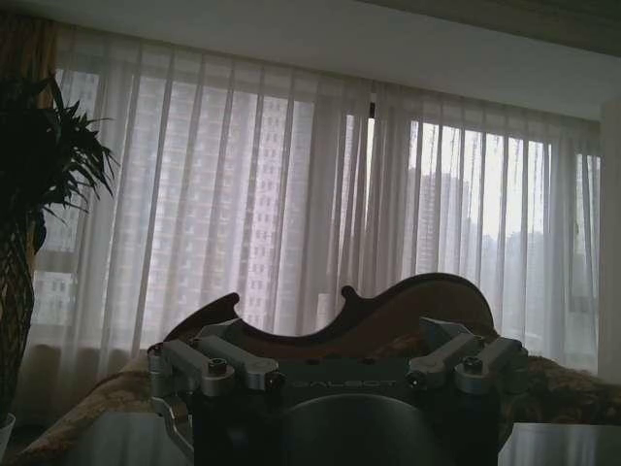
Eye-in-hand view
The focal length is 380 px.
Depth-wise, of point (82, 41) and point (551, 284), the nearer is point (82, 41).
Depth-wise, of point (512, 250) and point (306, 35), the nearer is point (306, 35).
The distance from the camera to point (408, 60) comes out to 7.1 ft.
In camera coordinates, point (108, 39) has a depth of 7.7 ft.
